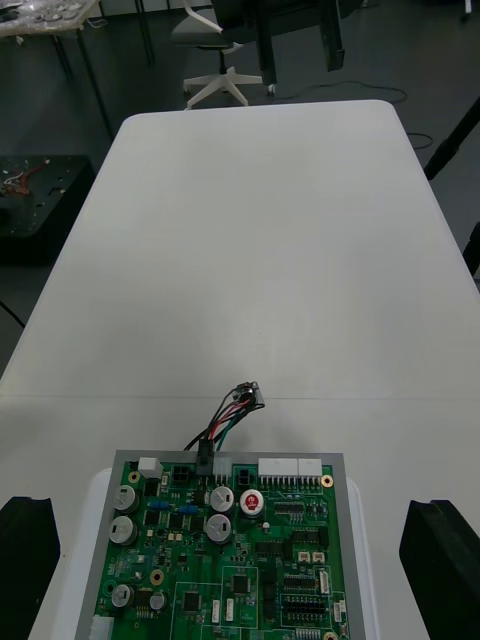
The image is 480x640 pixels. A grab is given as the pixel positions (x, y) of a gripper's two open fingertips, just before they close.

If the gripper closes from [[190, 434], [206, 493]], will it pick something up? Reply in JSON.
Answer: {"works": false, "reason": "misses"}

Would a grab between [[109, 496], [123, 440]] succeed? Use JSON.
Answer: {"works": false, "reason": "misses"}

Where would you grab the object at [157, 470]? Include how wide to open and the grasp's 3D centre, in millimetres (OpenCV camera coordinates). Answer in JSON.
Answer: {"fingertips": [[151, 490], [156, 450]], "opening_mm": 33, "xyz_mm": [-66, 123, 322]}

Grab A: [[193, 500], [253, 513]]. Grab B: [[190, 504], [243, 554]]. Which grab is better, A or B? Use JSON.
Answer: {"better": "B", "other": "blocked"}

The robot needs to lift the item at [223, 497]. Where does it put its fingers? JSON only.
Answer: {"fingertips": [[208, 552], [230, 480]]}

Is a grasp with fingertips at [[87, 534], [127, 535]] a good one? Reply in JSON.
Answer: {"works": false, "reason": "finger_hits_object"}

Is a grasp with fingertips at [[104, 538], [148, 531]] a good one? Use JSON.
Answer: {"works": true}

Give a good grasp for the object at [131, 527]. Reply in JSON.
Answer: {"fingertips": [[89, 556], [160, 508]]}

